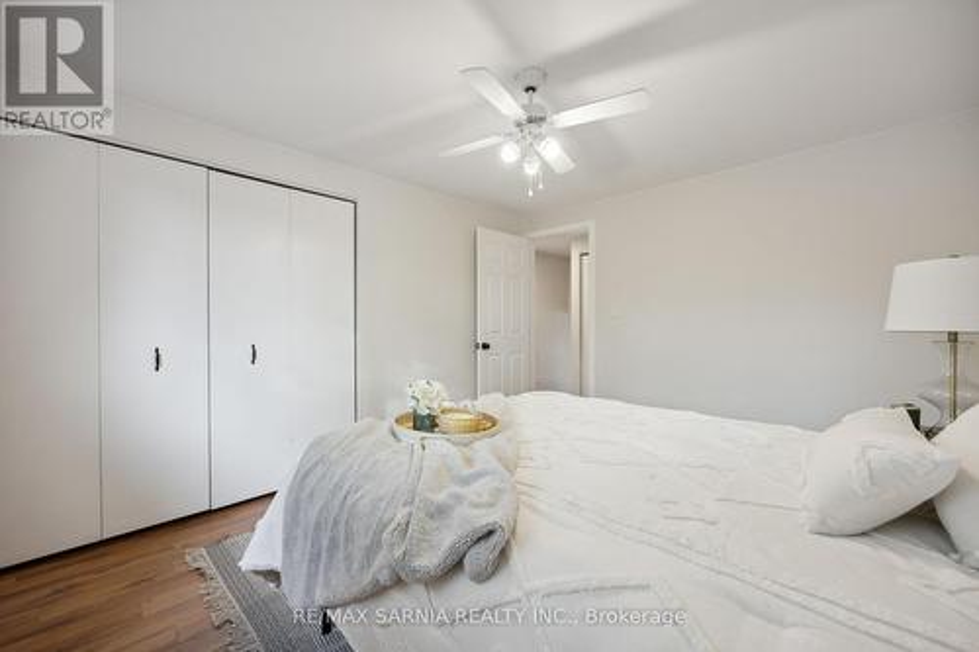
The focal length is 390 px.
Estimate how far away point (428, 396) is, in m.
1.674
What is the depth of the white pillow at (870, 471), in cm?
90.5
